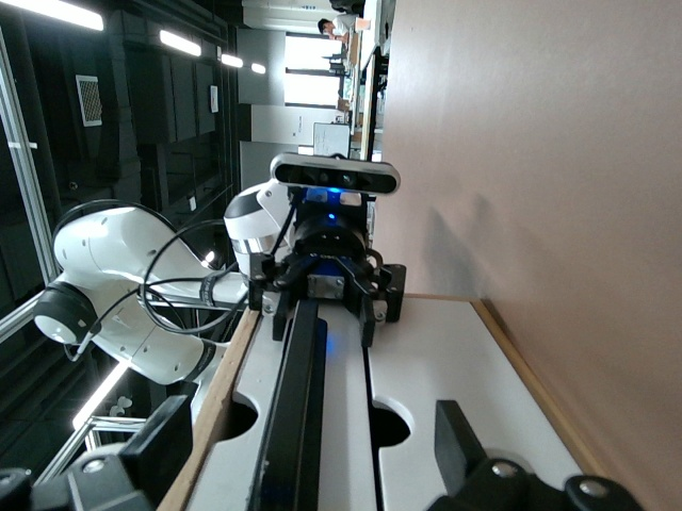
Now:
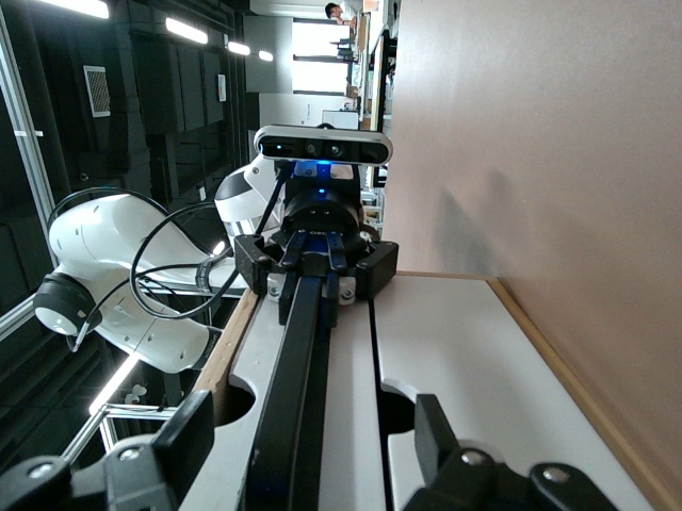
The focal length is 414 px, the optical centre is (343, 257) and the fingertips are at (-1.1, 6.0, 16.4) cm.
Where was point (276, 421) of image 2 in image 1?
[282, 436]
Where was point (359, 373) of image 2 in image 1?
[352, 390]
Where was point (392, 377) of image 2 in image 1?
[383, 395]
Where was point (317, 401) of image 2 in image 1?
[316, 418]
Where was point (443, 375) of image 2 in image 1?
[429, 392]
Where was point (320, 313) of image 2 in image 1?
[317, 335]
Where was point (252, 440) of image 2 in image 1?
[257, 453]
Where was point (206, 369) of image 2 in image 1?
[211, 387]
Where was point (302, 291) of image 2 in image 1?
[302, 313]
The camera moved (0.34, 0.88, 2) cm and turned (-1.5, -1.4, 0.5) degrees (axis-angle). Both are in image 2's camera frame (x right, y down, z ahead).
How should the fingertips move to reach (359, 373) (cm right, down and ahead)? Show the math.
Same point in image 1: (352, 390)
Lens distortion: small
With the camera's turn undone = (352, 390) rotated by (1.5, 1.4, -0.5) degrees = (363, 378)
Disparity in y = 378 - 373 = 5 px, too small to triangulate
Depth by eye ≈ 22.3 cm
Right of the camera = (x - centre x) × depth / focal length = (359 - 343) × 22.3 / 414 = 0.9 cm
Down from the camera = (y - centre y) × depth / focal length = (373 - 257) × 22.3 / 414 = 6.2 cm
Offset = (right, down, depth) - fingertips = (0.9, 6.2, 22.3) - (-1.1, 6.0, 16.4) = (2.0, 0.2, 5.9) cm
Would closing now pinch that exact spot? no
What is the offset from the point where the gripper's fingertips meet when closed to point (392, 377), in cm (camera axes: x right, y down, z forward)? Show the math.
Same point in image 1: (383, 395)
Lens distortion: small
With the camera's turn undone = (383, 395) rotated by (1.5, 1.4, -0.5) degrees = (394, 383)
Disparity in y = 383 - 377 = 6 px, too small to triangulate
Depth by eye ≈ 21.8 cm
Right of the camera = (x - centre x) × depth / focal length = (392 - 343) × 21.8 / 414 = 2.6 cm
Down from the camera = (y - centre y) × depth / focal length = (377 - 257) × 21.8 / 414 = 6.3 cm
Offset = (right, down, depth) - fingertips = (2.6, 6.3, 21.8) - (-1.1, 6.0, 16.4) = (3.7, 0.3, 5.4) cm
Would closing now pinch that exact spot? no
